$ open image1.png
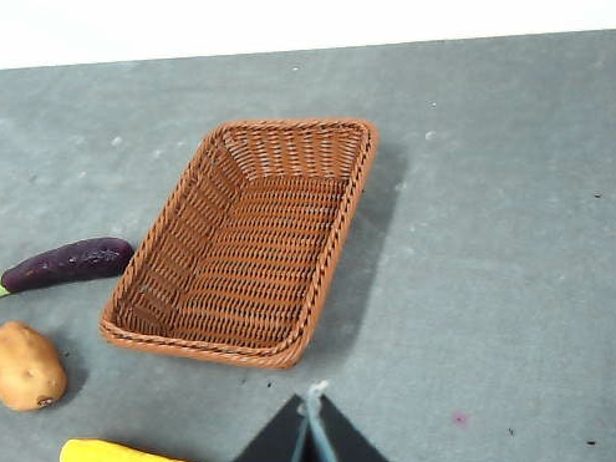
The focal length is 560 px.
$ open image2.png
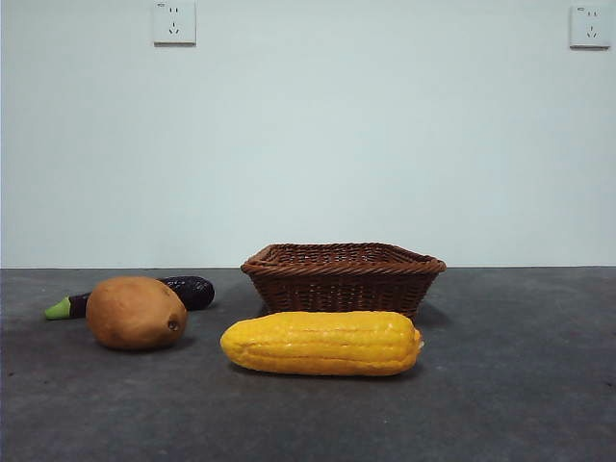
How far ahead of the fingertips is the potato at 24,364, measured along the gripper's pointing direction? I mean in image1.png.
31.6 cm

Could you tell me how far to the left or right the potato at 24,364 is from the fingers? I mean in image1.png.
25.0 cm to the left

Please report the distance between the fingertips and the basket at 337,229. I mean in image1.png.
35.6 cm

